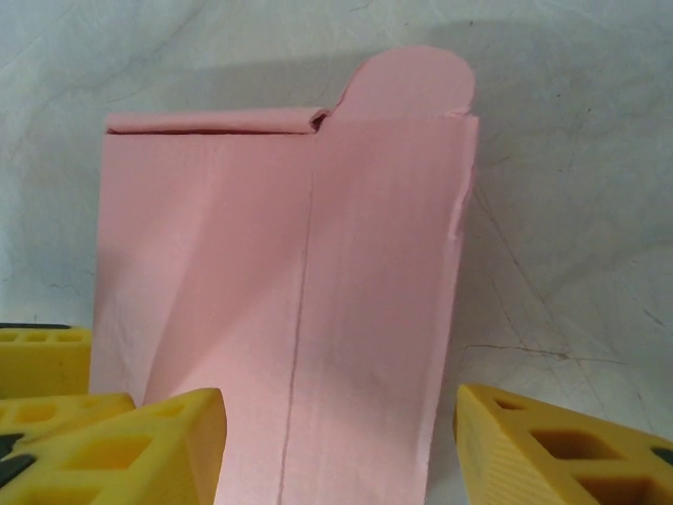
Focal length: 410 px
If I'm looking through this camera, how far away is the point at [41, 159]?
around 26.7 centimetres
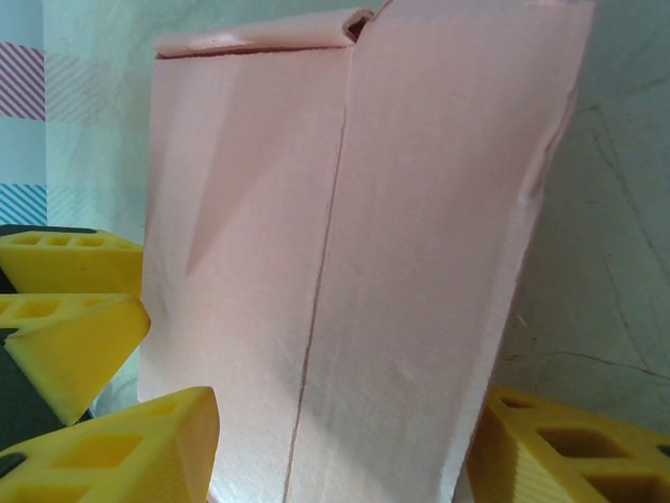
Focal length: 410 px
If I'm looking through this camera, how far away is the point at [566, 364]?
around 9.1 centimetres
